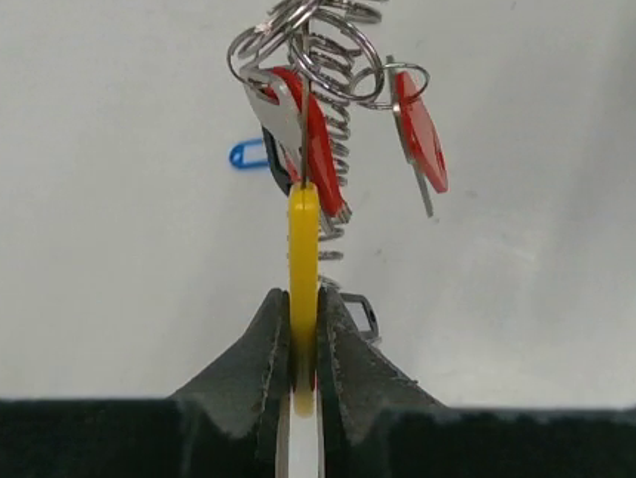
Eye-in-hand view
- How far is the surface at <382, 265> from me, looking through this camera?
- Around 37.7 centimetres
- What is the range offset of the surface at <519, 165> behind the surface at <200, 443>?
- Around 34.8 centimetres
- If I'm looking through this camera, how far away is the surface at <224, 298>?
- Around 39.0 centimetres
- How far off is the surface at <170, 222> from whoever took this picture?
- Around 41.7 centimetres
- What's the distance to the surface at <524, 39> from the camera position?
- Around 41.1 centimetres
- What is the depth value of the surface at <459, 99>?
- Around 40.5 centimetres
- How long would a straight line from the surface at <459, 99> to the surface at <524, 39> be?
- Around 6.6 centimetres
